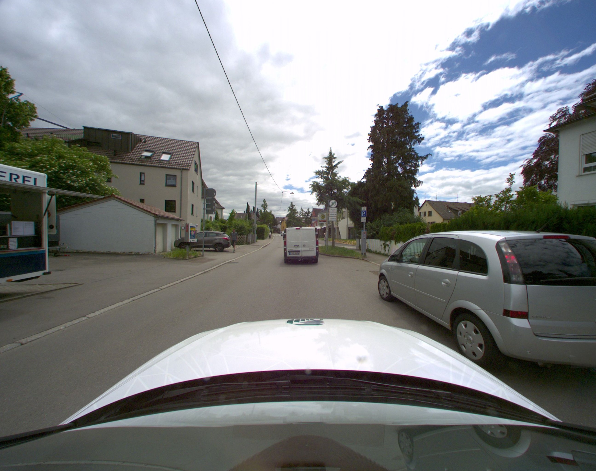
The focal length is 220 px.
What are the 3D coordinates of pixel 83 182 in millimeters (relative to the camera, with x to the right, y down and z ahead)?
(-13551, -3163, 13809)

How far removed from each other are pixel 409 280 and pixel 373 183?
56.8 feet

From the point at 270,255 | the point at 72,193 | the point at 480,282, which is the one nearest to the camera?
the point at 480,282

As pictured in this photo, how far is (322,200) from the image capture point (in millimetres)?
18002

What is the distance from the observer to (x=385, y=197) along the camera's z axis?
65.2 feet

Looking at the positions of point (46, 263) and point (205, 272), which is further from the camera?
point (205, 272)

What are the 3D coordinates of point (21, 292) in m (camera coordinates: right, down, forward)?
(-6.48, 1.33, 5.15)

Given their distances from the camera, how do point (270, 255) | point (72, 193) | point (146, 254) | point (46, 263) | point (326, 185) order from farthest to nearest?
point (326, 185), point (270, 255), point (146, 254), point (46, 263), point (72, 193)

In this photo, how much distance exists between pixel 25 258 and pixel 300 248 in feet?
28.7

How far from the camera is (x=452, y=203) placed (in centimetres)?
5854

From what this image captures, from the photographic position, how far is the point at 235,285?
6.87 metres

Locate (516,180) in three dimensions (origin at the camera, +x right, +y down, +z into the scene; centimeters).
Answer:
(819, -202, 852)

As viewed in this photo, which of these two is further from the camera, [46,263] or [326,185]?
[326,185]

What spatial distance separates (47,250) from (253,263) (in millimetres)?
7620

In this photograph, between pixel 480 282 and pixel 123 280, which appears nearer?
pixel 480 282

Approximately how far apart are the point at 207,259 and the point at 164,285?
594 cm

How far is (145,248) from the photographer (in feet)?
44.6

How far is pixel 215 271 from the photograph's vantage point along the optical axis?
9.73 m

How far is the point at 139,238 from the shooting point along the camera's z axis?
1353 centimetres

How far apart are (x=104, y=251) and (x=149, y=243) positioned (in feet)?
7.71

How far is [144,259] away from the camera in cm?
1149

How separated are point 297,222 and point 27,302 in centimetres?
7530

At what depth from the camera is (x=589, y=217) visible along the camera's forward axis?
483cm
